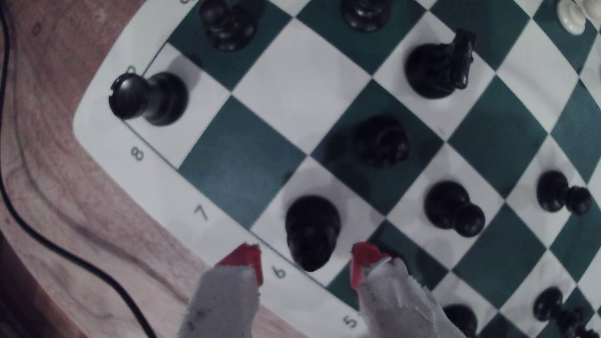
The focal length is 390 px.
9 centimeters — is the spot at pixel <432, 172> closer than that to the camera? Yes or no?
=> No
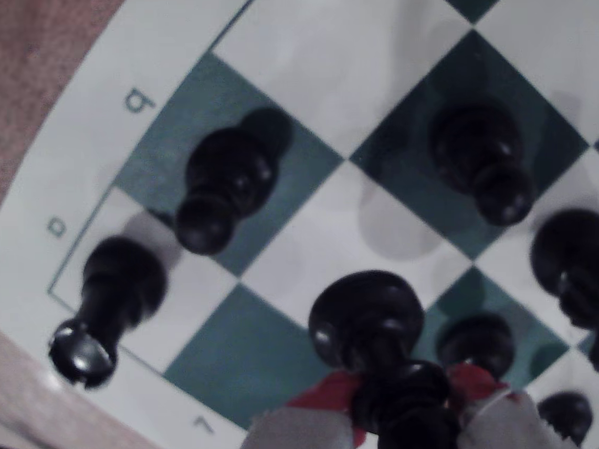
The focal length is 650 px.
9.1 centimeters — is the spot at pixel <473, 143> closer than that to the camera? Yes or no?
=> No
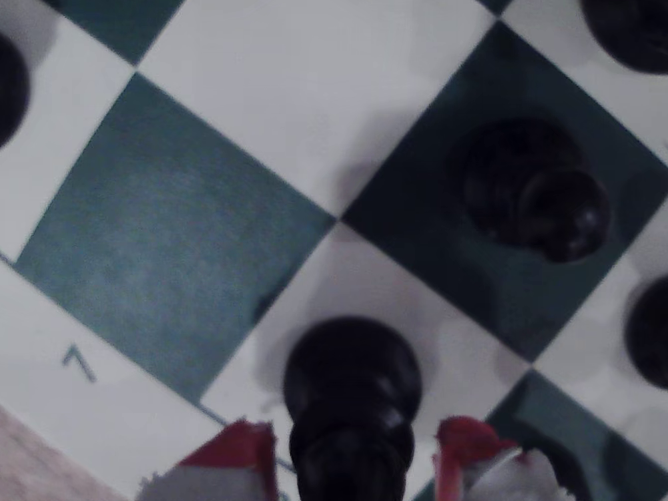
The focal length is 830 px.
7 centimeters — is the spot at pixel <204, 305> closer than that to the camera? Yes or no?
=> No
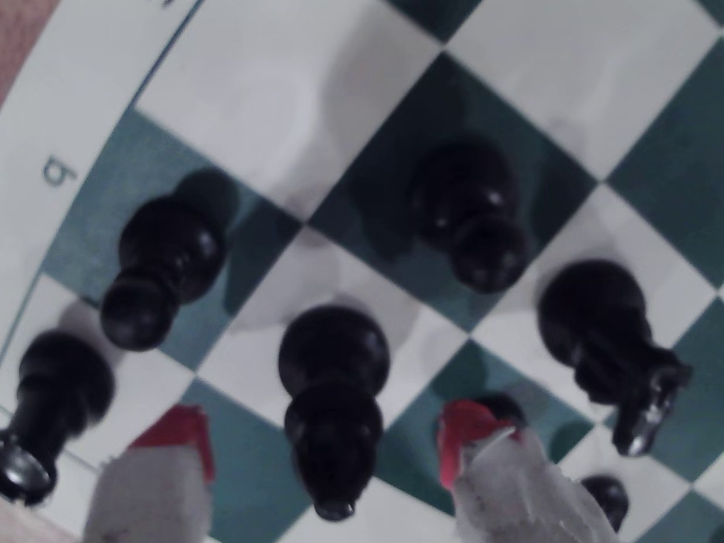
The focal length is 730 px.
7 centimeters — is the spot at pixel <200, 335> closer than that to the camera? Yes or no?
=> No
